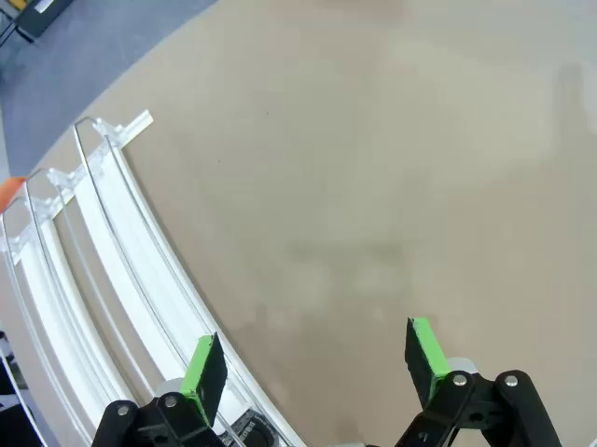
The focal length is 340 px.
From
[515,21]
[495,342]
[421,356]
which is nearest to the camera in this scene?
[421,356]

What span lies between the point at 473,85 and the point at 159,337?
34.1 centimetres

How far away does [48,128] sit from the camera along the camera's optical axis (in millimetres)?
1138

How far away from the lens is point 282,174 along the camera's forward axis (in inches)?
10.16

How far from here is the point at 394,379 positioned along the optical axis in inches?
9.02

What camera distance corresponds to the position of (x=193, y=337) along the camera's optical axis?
0.810 ft

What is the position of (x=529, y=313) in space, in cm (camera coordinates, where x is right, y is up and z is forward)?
(17.6, -5.7, 22.0)

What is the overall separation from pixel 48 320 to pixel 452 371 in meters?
0.362

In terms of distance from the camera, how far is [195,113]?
0.276m

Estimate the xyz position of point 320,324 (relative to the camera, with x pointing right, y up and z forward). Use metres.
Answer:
(0.011, -0.062, 0.241)

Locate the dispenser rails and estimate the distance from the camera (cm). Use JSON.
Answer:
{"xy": [104, 270], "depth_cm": 26.7}

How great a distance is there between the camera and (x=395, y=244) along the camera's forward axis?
241 mm

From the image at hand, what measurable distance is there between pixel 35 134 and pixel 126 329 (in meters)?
1.519

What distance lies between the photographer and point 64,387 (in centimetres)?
26.3

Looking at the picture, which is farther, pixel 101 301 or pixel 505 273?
pixel 101 301

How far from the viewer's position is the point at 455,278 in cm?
23.2

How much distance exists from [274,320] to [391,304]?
3.42 inches

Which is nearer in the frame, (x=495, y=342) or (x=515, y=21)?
(x=495, y=342)
